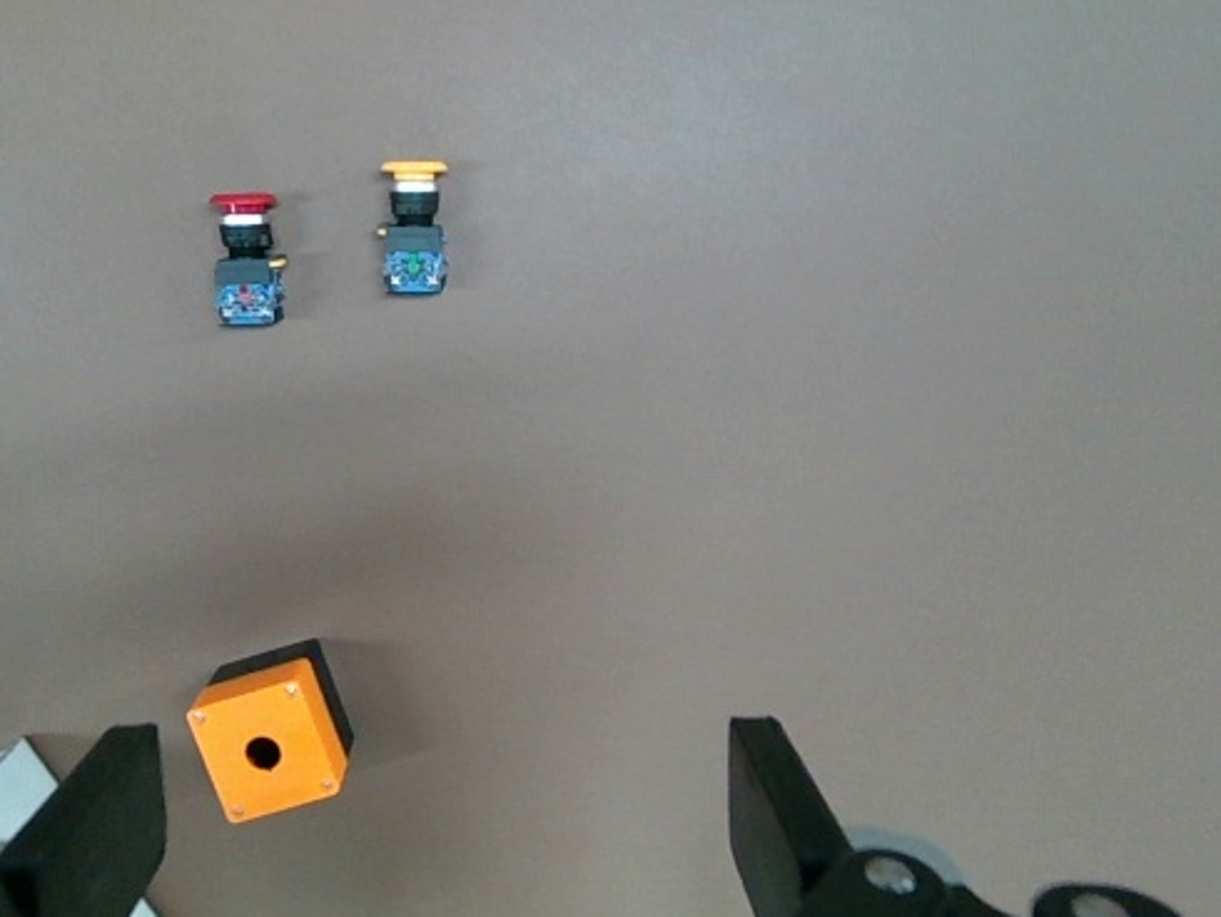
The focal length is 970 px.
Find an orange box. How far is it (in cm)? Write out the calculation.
Location: (272, 726)
Edge pixels: (247, 661), (296, 808)
Size in the image = sqrt((296 - 247)^2 + (808 - 661)^2) = 155 px
Physical size: about 9.5 cm
Distance = focal length * physical size / size in the image = 970 * 9.5 / 155 = 59.5 cm
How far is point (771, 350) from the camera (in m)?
0.599
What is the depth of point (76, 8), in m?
0.567
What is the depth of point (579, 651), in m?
0.631
